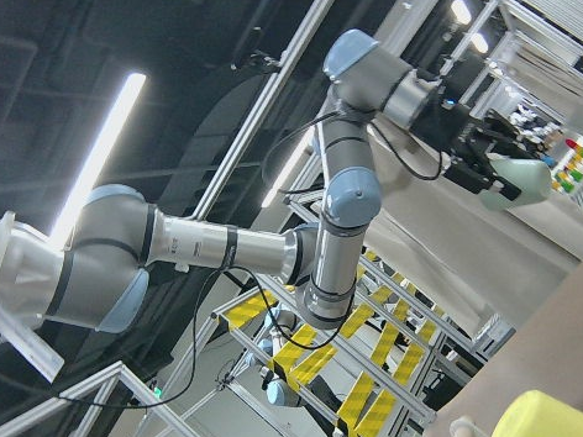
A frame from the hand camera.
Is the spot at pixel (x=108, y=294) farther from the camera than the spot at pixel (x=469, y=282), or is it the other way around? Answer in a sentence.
In this photo, of the spot at pixel (x=108, y=294) and the spot at pixel (x=469, y=282), the more distant one is the spot at pixel (x=469, y=282).
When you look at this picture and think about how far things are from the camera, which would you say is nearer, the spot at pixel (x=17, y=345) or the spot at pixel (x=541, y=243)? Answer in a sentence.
Of the spot at pixel (x=541, y=243) and the spot at pixel (x=17, y=345), the one nearer the lens is the spot at pixel (x=17, y=345).
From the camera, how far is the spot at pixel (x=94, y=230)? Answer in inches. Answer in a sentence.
The z-distance from the camera to the spot at pixel (x=94, y=230) is 39.6 inches.
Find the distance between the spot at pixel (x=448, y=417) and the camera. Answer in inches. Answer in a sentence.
The camera sees the spot at pixel (x=448, y=417) at a depth of 55.9 inches.
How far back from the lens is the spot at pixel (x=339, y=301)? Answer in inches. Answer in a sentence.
By my estimate, the spot at pixel (x=339, y=301) is 36.3 inches from the camera.
